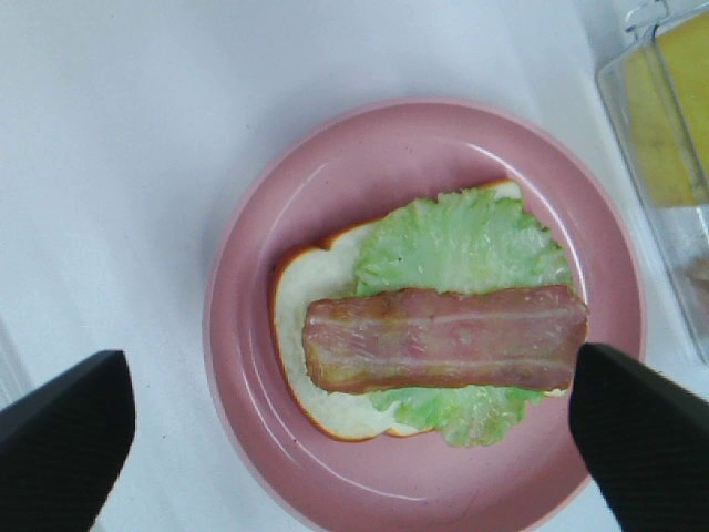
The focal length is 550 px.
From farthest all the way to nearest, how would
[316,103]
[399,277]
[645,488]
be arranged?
[316,103] → [399,277] → [645,488]

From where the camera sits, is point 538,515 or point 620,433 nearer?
point 620,433

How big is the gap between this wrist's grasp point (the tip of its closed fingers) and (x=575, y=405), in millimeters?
49

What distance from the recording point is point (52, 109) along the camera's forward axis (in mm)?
252

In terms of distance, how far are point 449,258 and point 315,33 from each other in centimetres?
12.8

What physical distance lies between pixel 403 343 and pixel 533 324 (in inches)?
2.46

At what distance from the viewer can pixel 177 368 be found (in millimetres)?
260

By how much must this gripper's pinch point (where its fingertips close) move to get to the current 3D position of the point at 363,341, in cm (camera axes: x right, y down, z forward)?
(0.5, 1.3, 12.0)

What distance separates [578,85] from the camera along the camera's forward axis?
295 mm

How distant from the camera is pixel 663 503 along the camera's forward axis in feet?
0.30

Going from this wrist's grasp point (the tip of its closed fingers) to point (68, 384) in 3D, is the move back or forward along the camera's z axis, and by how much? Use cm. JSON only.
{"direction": "back", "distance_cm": 2.2}

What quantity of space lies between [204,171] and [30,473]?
0.19m

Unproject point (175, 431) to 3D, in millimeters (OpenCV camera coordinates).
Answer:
(-83, 90, 260)

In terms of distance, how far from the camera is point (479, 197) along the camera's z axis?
0.846ft

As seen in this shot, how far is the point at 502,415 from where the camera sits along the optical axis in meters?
0.26

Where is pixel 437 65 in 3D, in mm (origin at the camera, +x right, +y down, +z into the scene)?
(43, -90, 282)

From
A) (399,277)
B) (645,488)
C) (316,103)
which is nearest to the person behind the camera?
(645,488)

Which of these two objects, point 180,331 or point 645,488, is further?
point 180,331

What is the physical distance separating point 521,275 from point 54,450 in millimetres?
214

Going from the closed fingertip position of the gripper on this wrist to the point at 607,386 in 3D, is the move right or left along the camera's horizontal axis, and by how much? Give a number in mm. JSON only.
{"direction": "right", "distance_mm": 49}

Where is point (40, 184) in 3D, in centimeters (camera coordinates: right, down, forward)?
(-14.2, -2.6, 25.1)

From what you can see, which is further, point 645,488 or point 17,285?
point 17,285

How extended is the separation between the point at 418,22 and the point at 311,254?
0.433 feet

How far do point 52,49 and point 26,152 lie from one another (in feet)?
0.16

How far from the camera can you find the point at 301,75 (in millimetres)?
270

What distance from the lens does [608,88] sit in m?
0.29

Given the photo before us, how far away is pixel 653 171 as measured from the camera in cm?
28.2
